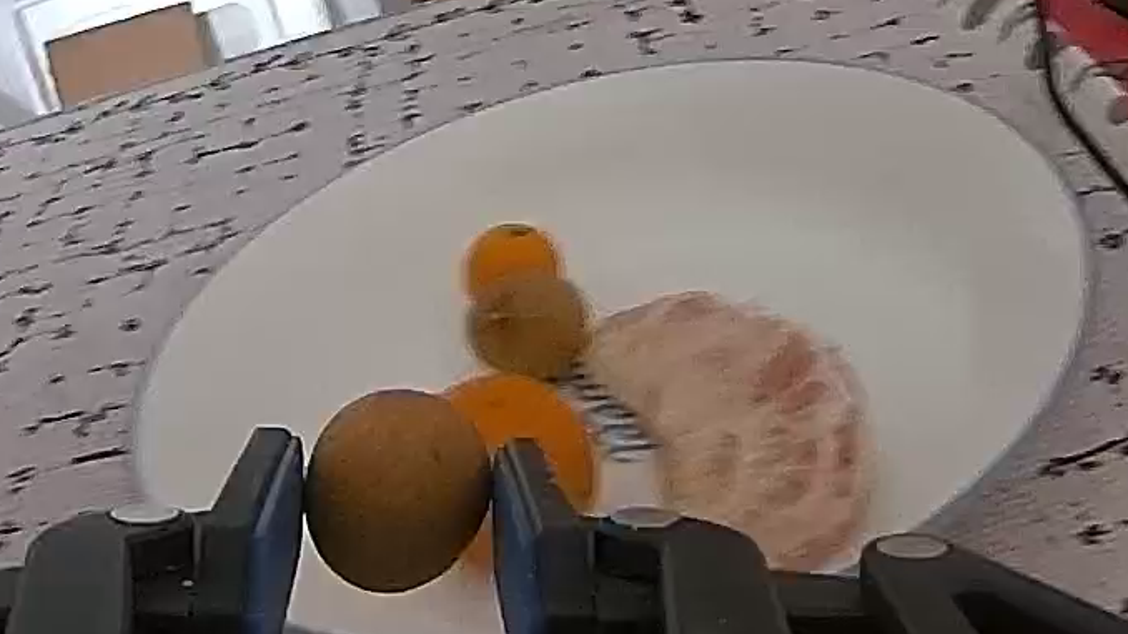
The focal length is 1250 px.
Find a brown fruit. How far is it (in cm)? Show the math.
Position in the image: (393, 475)
Endpoints: (397, 391), (397, 591)
Apparent size = 591 − 391 = 200 px
Actual size ≈ 2.2 cm
Depth = focal length × actual size ÷ apparent size = 1250 × 2.2 ÷ 200 = 13.8 cm
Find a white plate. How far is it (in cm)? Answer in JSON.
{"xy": [855, 203], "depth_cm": 29.0}
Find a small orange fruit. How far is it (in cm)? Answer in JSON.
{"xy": [514, 248], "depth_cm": 30.8}
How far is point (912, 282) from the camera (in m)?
0.265
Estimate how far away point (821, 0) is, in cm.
44.3
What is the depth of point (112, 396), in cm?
34.6
